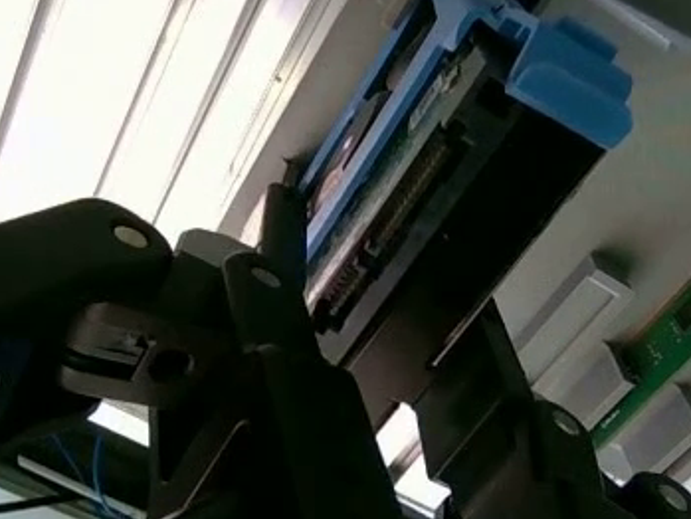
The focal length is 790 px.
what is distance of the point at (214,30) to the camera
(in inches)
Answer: 10.4 inches.
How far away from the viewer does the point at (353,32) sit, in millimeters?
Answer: 255 millimeters.
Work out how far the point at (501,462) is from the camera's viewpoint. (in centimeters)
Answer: 11.4 centimeters.
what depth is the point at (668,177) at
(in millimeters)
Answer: 269 millimeters.
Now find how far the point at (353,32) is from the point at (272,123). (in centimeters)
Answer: 4.1 centimeters.
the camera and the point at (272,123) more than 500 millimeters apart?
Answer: No.
